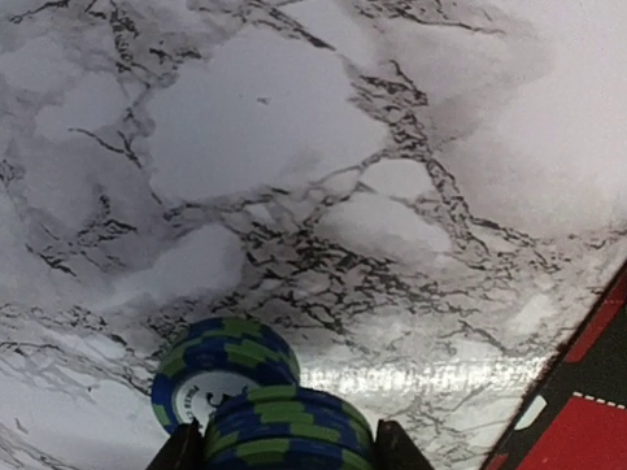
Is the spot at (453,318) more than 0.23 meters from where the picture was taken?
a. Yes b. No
b
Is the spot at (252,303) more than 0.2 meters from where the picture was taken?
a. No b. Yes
a
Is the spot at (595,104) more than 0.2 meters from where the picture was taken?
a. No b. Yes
a
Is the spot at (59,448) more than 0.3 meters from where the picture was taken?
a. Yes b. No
b
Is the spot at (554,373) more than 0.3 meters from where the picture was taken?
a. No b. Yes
a
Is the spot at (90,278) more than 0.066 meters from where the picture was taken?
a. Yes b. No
a
